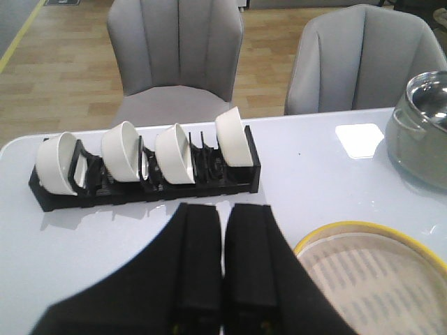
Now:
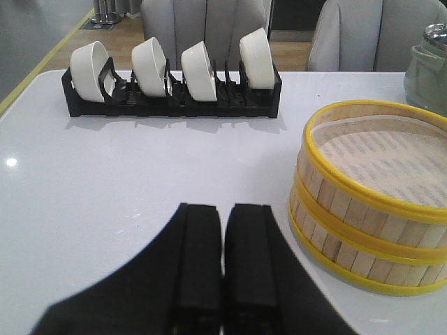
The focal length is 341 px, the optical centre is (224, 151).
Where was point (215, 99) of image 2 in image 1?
[192, 181]
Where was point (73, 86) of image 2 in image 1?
[41, 184]
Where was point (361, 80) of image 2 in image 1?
[341, 124]
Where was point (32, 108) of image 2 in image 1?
[1, 202]
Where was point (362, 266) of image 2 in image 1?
out of view
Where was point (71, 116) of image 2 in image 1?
[44, 210]
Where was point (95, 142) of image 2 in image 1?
[71, 248]
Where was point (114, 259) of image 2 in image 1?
out of view
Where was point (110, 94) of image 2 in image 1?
[82, 183]
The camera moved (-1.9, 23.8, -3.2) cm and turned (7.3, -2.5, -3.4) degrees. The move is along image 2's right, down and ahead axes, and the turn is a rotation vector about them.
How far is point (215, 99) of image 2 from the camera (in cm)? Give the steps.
In image 1: (192, 181)
Lens distortion: small
Without the rotation = (192, 181) rotated by (-7.3, 2.5, 3.4) degrees = (203, 224)
Shift in y = 224 − 99 = 125 px
Pixels from centre = 224 − 151 = 73 px
Depth = (focal length × move down − pixels from centre × move ahead) / shift = (341 × 23.8 − 73 × (-3.2)) / 125 = (8115.8 − (-233.6)) / 125 = 8349.4 / 125 = 66.8 cm
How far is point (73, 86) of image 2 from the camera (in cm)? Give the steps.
In image 1: (41, 184)
Lens distortion: small
Without the rotation = (41, 184) rotated by (-7.3, 2.5, 3.4) degrees = (54, 217)
Shift in y = 217 − 86 = 131 px
Pixels from centre = 217 − 151 = 66 px
Depth = (focal length × move down − pixels from centre × move ahead) / shift = (341 × 23.8 − 66 × (-3.2)) / 131 = (8115.8 − (-211.2)) / 131 = 8327 / 131 = 63.6 cm
